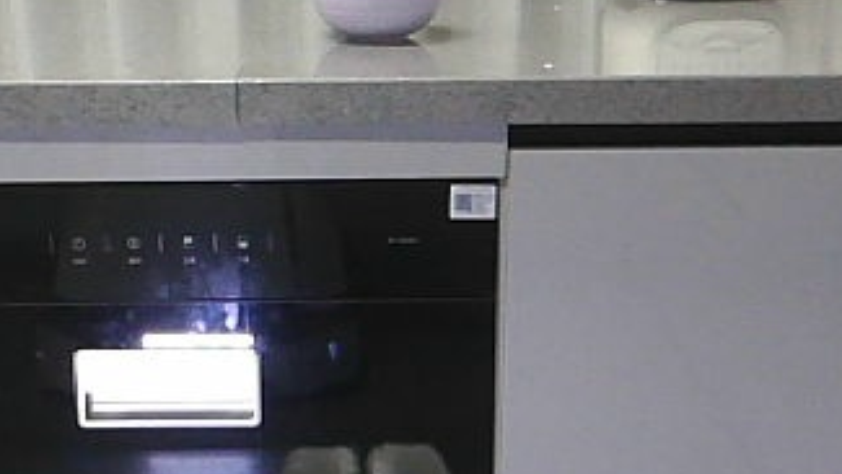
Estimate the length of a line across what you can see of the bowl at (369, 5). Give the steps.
Actual size ≈ 11.9 cm
Endpoints: (314, 5), (439, 5)
Size in pixels = 439 - 314 = 125 px
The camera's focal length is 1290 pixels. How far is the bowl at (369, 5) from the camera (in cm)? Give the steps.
Depth = focal length · actual size / size in pixels = 1290 · 11.9 / 125 = 122.8 cm
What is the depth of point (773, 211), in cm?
108.8
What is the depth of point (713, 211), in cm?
108.8
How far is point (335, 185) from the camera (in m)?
1.086
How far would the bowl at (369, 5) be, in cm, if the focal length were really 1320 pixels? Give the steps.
Depth = focal length · actual size / size in pixels = 1320 · 11.9 / 125 = 125.7 cm
